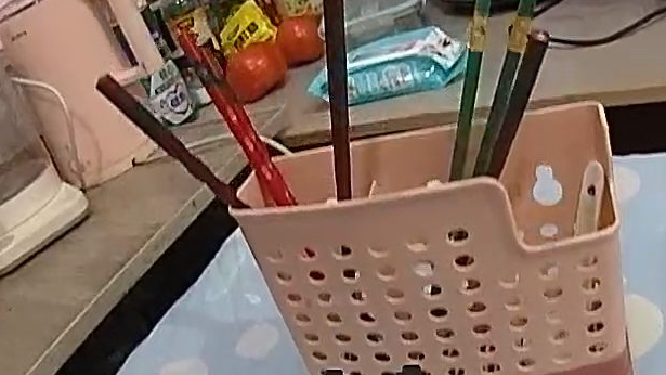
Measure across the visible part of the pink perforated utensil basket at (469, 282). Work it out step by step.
Real span ~ 17.9 cm
Opposite edges: (276, 303), (618, 246)
Span in pixels = sqrt((618 - 276)**2 + (303 - 246)**2) = 347 px
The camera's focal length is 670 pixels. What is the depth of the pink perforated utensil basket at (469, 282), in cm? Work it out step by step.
Depth = focal length * real span / span in pixels = 670 * 17.9 / 347 = 34.6 cm
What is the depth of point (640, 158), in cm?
52.8
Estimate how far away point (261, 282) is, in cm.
54.1
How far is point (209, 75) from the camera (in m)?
0.360
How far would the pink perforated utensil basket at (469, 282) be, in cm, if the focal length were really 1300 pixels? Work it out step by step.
Depth = focal length * real span / span in pixels = 1300 * 17.9 / 347 = 67.1 cm
